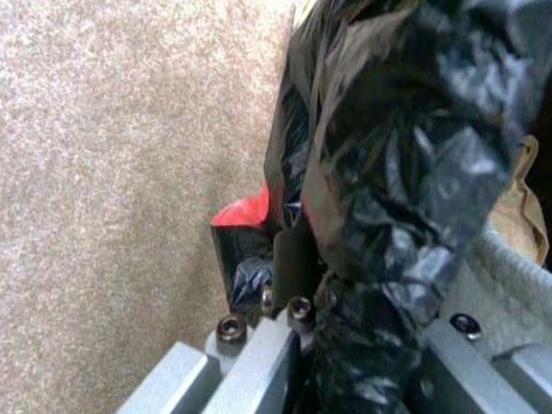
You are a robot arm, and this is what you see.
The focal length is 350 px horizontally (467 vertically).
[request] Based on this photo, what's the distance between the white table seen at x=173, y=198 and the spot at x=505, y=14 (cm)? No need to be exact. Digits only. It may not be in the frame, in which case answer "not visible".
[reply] not visible
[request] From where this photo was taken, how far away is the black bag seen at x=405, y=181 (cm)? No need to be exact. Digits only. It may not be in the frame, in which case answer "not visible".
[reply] 6
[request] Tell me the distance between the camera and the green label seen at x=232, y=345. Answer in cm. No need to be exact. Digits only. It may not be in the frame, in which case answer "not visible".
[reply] not visible
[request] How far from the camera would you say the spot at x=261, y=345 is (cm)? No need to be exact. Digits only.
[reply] 8
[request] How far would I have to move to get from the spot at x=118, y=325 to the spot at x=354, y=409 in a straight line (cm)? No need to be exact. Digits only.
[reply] 26
